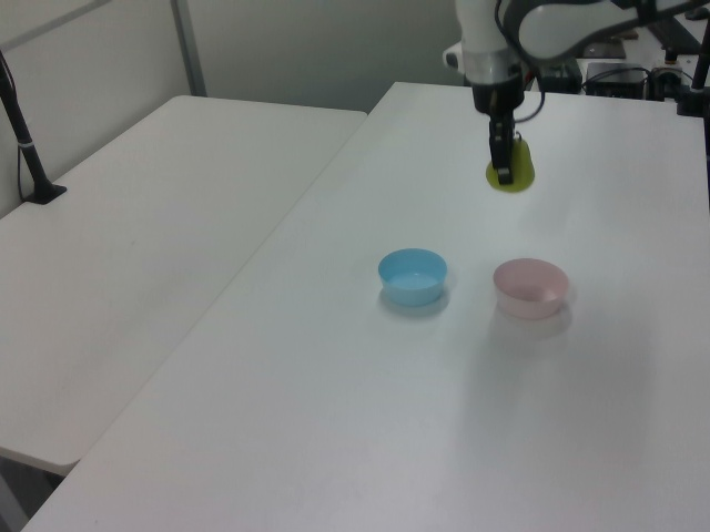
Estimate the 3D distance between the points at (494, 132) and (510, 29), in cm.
20.5
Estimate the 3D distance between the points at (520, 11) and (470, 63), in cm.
15.3
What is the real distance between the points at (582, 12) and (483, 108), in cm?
23.5
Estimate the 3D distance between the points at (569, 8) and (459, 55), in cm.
21.6
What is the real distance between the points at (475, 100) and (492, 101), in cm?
3.1
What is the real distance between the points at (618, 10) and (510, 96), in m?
0.22
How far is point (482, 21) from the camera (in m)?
0.90
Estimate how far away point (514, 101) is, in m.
0.99
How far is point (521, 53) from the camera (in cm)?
84.1
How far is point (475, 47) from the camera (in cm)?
93.5
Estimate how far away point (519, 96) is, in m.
0.99
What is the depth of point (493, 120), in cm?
100.6
